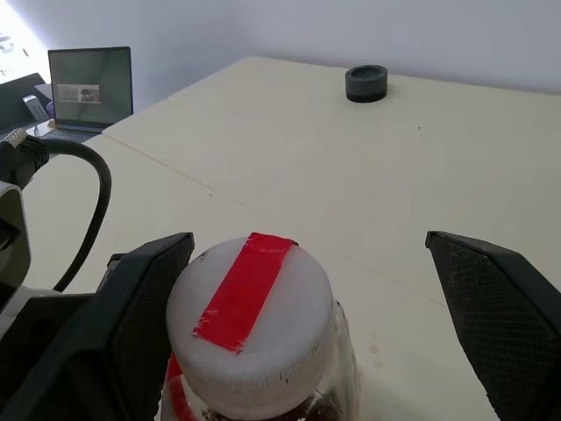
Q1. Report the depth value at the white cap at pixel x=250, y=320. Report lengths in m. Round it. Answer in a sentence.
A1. The white cap at pixel x=250, y=320 has a depth from the camera of 0.07 m.

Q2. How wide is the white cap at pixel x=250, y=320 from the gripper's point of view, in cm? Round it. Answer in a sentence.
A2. The estimated width of the white cap at pixel x=250, y=320 is 1 cm.

